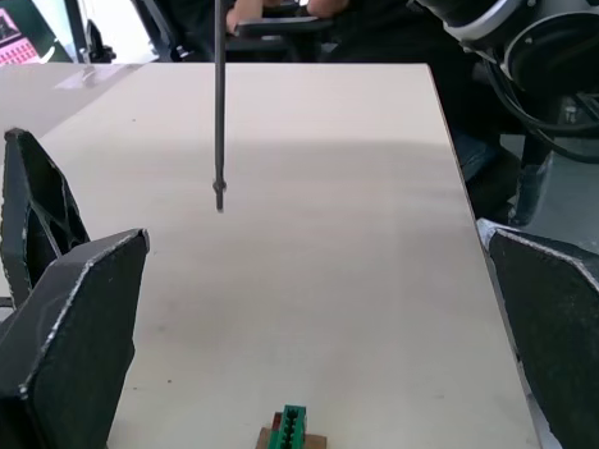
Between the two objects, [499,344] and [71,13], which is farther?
[71,13]

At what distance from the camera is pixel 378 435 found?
0.21 meters

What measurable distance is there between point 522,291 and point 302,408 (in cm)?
13.7

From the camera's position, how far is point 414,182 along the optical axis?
393mm

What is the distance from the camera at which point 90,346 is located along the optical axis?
0.07m

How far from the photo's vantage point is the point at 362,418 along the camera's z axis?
0.22m

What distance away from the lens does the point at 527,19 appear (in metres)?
0.30

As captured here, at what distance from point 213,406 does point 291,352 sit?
0.152 ft

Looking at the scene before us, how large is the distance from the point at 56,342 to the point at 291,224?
288 mm

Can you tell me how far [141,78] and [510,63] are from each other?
50.4 cm

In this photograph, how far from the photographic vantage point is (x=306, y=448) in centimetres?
20.3

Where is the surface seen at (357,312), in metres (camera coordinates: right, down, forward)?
(0.031, 0.047, 0.272)

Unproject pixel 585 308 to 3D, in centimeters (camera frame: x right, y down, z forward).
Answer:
(4.1, 1.2, 7.3)

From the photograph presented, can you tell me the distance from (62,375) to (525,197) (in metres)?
1.01

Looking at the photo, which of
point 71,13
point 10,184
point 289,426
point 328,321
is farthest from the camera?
point 71,13

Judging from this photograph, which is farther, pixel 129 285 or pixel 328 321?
pixel 328 321

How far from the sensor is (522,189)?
3.146 feet

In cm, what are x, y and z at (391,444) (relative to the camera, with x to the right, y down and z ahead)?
(3.7, 8.9, 20.6)

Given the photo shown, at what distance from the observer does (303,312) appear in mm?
274

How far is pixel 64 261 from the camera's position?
7.6cm

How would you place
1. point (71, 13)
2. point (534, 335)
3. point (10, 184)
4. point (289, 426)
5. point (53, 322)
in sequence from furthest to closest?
1. point (71, 13)
2. point (289, 426)
3. point (10, 184)
4. point (534, 335)
5. point (53, 322)

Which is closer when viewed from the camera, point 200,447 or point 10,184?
point 10,184
